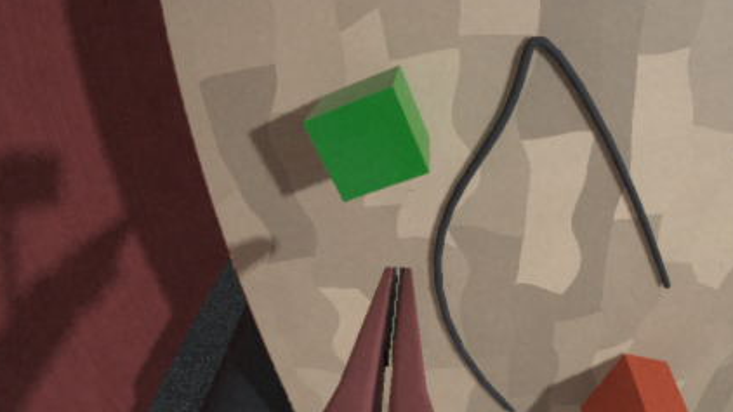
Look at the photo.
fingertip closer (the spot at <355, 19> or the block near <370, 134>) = block near <370, 134>
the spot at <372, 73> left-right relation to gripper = left
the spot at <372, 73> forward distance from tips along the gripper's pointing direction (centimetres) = 7
